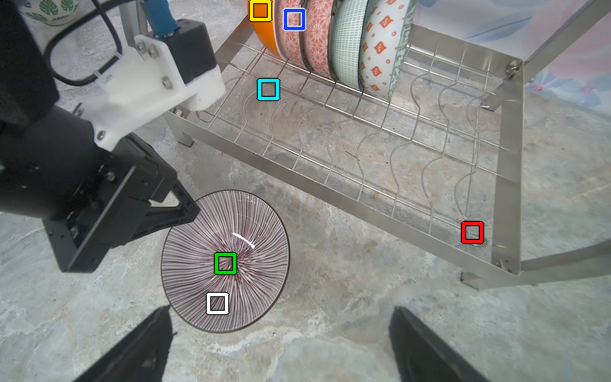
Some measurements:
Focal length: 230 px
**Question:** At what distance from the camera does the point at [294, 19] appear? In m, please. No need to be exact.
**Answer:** Approximately 0.26 m.

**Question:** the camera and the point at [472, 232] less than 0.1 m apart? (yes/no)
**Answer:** No.

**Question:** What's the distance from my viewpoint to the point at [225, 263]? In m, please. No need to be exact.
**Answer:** Approximately 0.24 m.

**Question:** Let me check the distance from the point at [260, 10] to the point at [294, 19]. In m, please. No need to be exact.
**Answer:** Approximately 0.05 m.

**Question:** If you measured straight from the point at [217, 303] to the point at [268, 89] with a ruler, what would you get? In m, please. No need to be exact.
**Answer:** Approximately 0.29 m.

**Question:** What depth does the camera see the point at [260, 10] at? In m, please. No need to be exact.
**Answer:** Approximately 0.27 m.

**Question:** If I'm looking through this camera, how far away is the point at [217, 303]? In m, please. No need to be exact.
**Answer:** Approximately 0.21 m.

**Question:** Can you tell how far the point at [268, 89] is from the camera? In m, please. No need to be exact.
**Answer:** Approximately 0.36 m.

